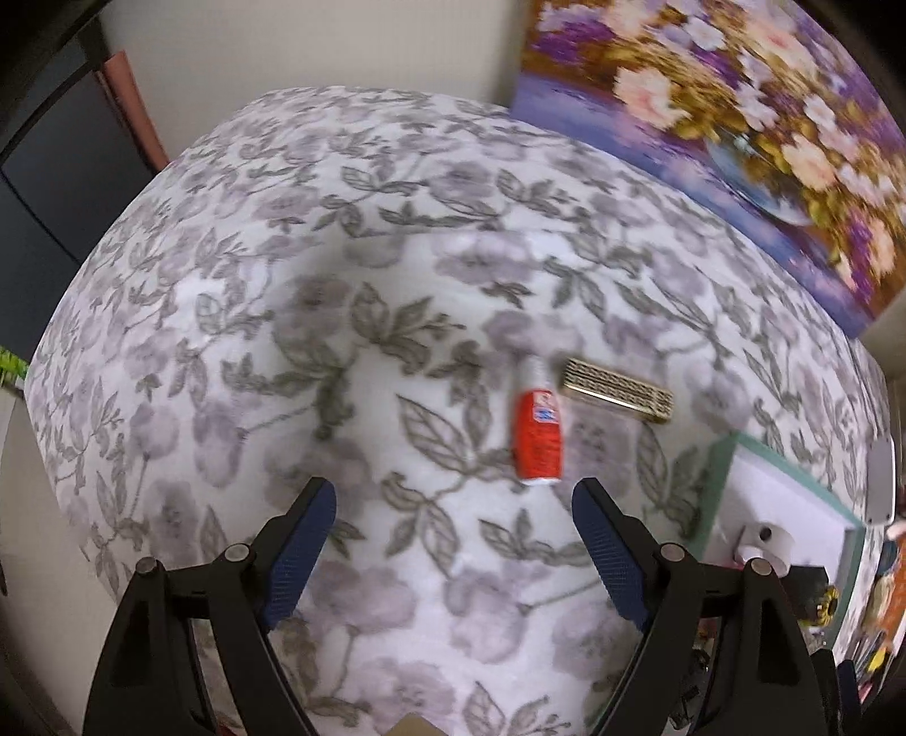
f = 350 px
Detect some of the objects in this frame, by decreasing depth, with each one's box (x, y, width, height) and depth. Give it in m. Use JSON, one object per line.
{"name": "gold hair clip", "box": [561, 358, 112, 65], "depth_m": 0.202}
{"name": "red glue bottle", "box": [513, 356, 49, 130], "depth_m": 0.186}

